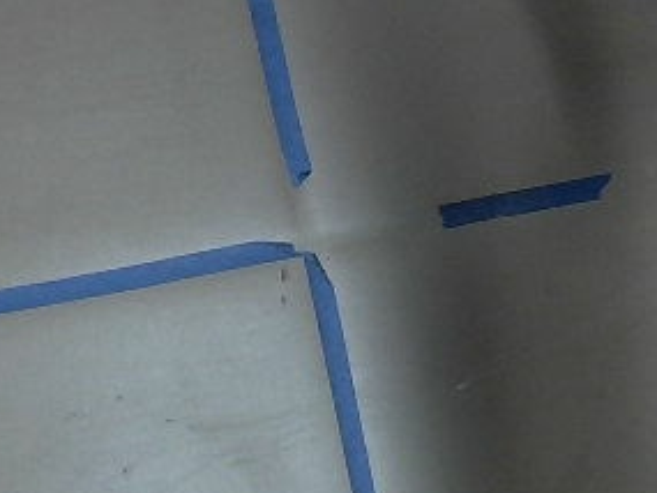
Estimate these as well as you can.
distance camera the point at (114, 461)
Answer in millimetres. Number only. 476
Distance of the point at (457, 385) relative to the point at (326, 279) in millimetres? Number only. 74
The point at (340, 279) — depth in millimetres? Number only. 461
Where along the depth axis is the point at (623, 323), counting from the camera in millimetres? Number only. 455
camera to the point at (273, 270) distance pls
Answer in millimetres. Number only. 463
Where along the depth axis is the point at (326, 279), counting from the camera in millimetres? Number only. 462
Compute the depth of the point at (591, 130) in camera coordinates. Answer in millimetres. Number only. 448
